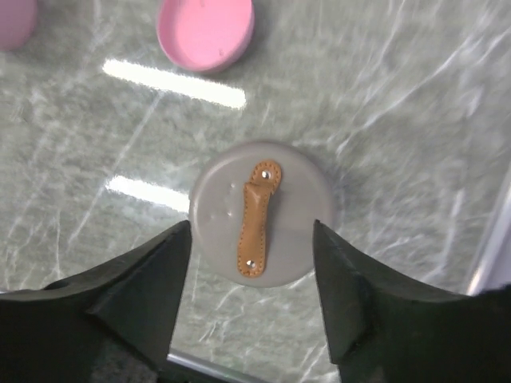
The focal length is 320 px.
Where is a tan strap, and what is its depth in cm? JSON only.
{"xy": [254, 228], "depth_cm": 20.9}
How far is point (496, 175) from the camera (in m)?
0.339
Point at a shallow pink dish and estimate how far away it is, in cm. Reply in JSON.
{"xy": [206, 32], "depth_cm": 35.6}
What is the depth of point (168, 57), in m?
0.347
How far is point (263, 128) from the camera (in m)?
0.370
